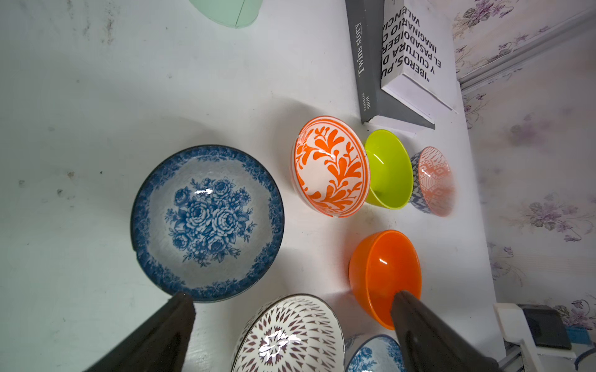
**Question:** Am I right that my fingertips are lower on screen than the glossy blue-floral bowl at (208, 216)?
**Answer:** Yes.

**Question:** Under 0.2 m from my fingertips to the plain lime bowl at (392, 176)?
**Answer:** No.

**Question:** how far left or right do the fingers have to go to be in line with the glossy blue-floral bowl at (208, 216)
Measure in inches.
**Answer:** Left 3 in.

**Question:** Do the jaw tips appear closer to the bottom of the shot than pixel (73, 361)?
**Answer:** No.

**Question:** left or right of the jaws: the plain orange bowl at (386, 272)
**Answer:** Right.

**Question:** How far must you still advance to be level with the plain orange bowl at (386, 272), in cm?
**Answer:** 16 cm.

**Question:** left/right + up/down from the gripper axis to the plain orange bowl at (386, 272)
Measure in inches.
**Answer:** Right 5 in; down 6 in.

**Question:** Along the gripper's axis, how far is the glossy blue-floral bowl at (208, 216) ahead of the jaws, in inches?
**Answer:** 4 in.

